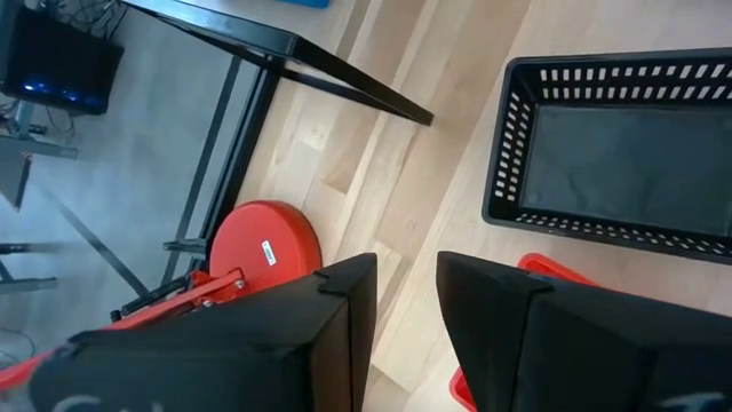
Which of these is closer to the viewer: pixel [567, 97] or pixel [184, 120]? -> Pixel [567, 97]
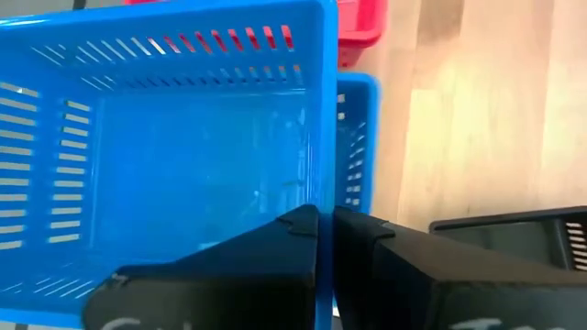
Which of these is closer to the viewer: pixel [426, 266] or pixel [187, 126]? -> Pixel [426, 266]
